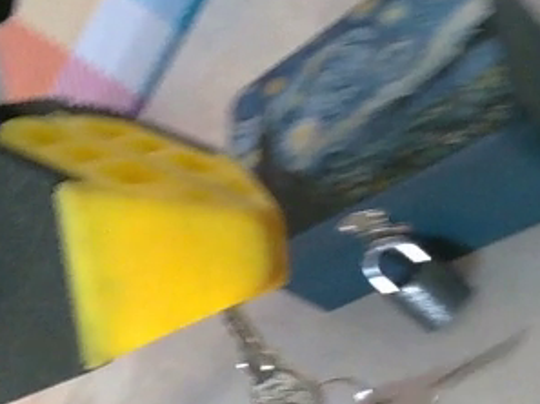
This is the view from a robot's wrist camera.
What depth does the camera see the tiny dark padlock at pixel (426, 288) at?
approximately 33.7 cm
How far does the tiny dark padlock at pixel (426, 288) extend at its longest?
approximately 7.0 cm
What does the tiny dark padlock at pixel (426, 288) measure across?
approximately 3.0 cm
